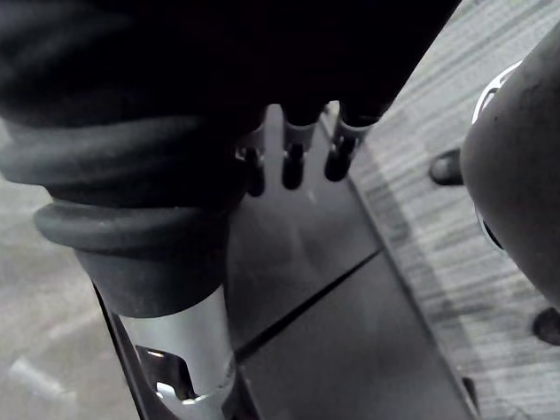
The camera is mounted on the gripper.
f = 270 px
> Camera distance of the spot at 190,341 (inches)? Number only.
2.6
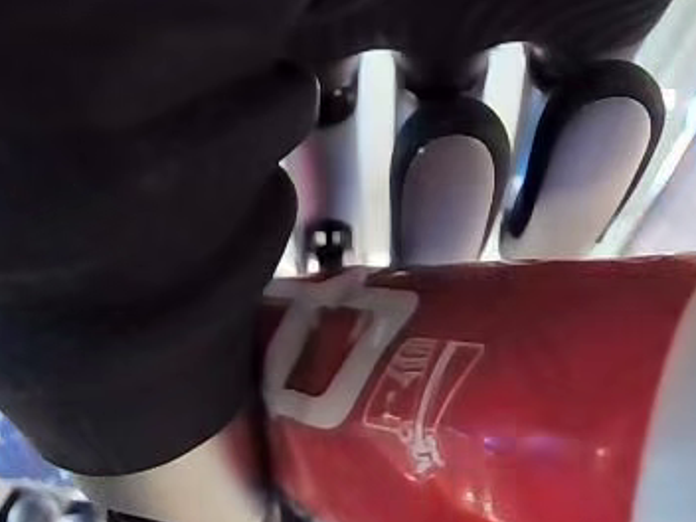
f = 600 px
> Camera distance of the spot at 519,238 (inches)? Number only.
4.6
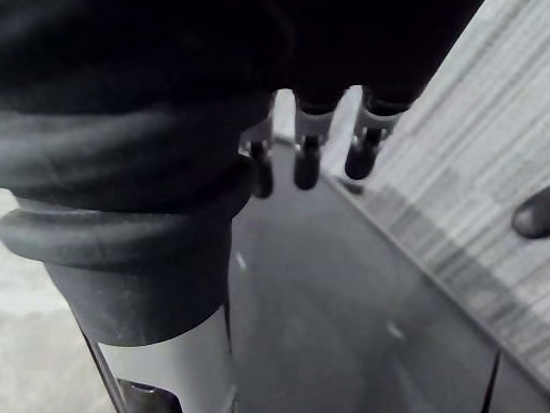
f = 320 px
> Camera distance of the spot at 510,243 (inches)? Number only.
20.6
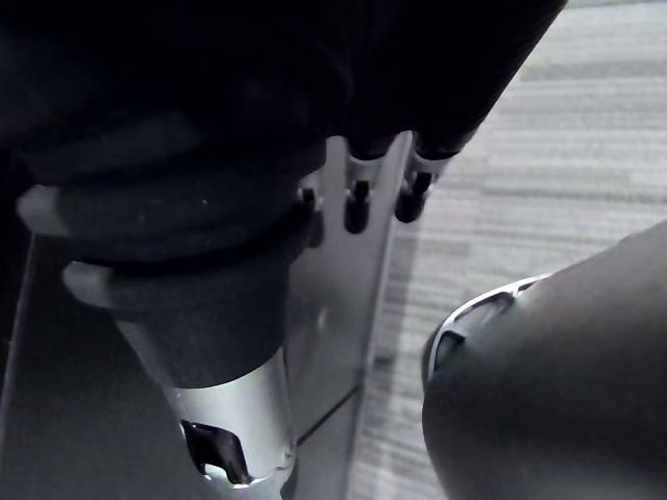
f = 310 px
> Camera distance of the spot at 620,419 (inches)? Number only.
3.7
